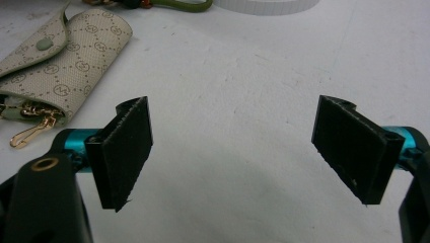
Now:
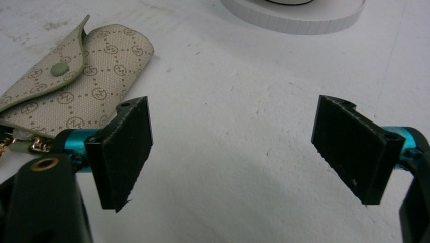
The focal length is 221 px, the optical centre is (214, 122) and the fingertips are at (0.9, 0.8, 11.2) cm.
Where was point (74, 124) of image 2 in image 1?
[61, 90]
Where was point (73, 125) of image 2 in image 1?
[60, 90]
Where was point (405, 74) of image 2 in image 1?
[358, 44]
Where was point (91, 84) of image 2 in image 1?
[74, 58]
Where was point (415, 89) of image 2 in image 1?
[366, 56]
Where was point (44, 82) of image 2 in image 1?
[30, 56]
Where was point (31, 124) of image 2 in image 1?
[22, 90]
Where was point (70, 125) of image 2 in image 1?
[57, 90]
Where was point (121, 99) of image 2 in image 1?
[103, 73]
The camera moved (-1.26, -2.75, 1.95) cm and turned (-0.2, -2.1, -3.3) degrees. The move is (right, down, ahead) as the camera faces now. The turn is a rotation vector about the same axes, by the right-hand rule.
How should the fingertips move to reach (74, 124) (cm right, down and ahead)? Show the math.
In image 1: (61, 90)
Lens distortion: small
Without the rotation = (61, 90) rotated by (0.2, 2.1, 3.3) degrees = (75, 82)
Parallax in y = 82 − 124 = -42 px
Pixels from centre = 82 − 122 = -40 px
Depth = (focal length × move down − pixels from centre × move ahead) ÷ parallax = (221 × (-2.75) − (-40) × 1.95) ÷ (-42) = (-607.75 − (-78)) ÷ (-42) = -529.75 ÷ (-42) = 12.6 cm
Right of the camera = (x − centre x) × depth ÷ focal length = (74 − 214) × 12.6 ÷ 221 = -8.0 cm
Down from the camera = (y − centre y) × depth ÷ focal length = (124 − 122) × 12.6 ÷ 221 = 0.1 cm
Offset = (right, down, depth) − fingertips = (-8.0, 0.1, 12.6) − (0.9, 0.8, 11.2) = (-8.9, -0.7, 1.4) cm
Would the fingertips close on that exact spot? no
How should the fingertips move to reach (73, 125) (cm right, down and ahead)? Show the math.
In image 1: (60, 90)
Lens distortion: small
Without the rotation = (60, 90) rotated by (0.2, 2.1, 3.3) degrees = (74, 82)
Parallax in y = 82 − 125 = -43 px
Pixels from centre = 82 − 122 = -40 px
Depth = (focal length × move down − pixels from centre × move ahead) ÷ parallax = (221 × (-2.75) − (-40) × 1.95) ÷ (-43) = (-607.75 − (-78)) ÷ (-43) = -529.75 ÷ (-43) = 12.3 cm
Right of the camera = (x − centre x) × depth ÷ focal length = (73 − 214) × 12.3 ÷ 221 = -7.8 cm
Down from the camera = (y − centre y) × depth ÷ focal length = (125 − 122) × 12.3 ÷ 221 = 0.2 cm
Offset = (right, down, depth) − fingertips = (-7.8, 0.2, 12.3) − (0.9, 0.8, 11.2) = (-8.7, -0.6, 1.1) cm
Would the fingertips close on that exact spot? no
